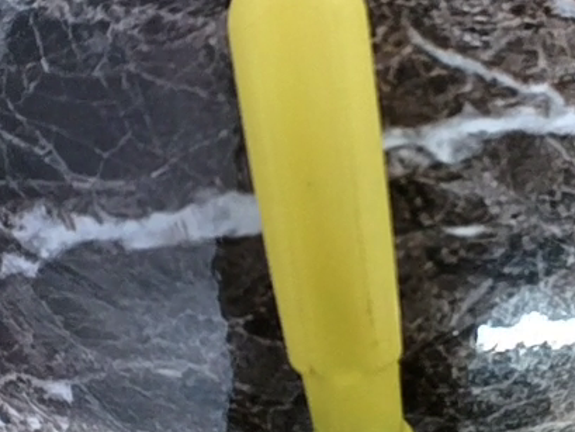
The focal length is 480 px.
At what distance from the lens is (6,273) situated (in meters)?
0.089

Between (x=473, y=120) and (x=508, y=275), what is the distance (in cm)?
2.8

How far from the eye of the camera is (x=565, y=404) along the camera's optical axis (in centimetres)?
8.4

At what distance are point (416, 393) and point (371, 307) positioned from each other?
0.035m

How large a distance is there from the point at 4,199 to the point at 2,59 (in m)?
0.026

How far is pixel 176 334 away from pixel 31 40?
59 mm

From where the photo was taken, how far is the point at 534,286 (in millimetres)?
75

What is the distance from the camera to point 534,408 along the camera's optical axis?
0.280 feet

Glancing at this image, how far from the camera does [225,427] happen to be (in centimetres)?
9.6

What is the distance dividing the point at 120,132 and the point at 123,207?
13 mm

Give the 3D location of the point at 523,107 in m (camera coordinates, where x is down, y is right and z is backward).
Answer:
(-0.016, 0.035, -0.065)

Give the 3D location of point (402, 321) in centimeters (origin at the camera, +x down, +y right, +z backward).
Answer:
(1.8, 2.0, -8.1)

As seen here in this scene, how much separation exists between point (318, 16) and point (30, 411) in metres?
0.113

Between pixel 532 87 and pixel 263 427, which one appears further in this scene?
pixel 263 427

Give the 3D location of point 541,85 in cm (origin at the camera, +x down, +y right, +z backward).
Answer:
(-2.0, 3.8, -6.3)

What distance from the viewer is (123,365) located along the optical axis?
93mm

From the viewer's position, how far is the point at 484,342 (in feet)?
0.265

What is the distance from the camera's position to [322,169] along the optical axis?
0.056m

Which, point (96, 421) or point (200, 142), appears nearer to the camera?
point (200, 142)

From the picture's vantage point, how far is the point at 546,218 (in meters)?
0.071

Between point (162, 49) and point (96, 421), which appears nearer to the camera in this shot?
point (162, 49)
